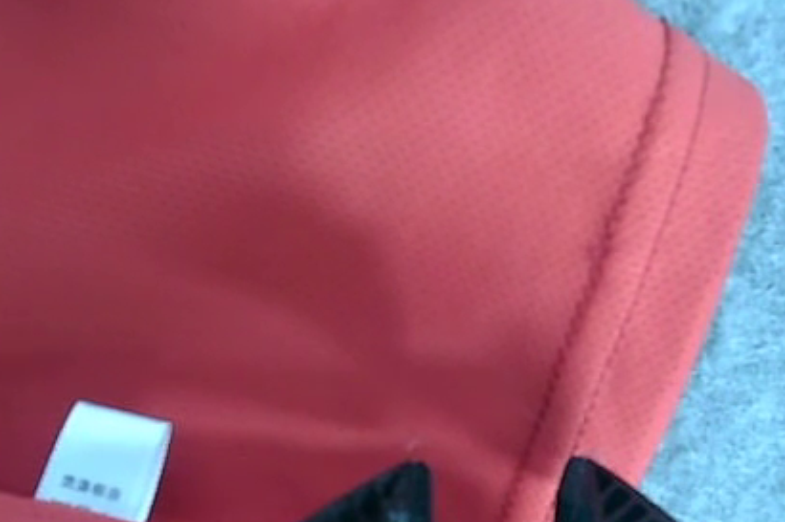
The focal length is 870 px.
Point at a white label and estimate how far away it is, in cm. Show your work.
Pixel: (104, 459)
Opposite edges: (51, 448), (161, 474)
Size in pixels = sqrt((161 - 51)^2 + (474 - 448)^2) = 113 px
True size ≈ 1.7 cm
Distance from the camera = focal length * true size / size in pixels = 870 * 1.7 / 113 = 13.1 cm
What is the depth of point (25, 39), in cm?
12.7
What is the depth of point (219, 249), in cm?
13.1
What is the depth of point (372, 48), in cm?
12.5
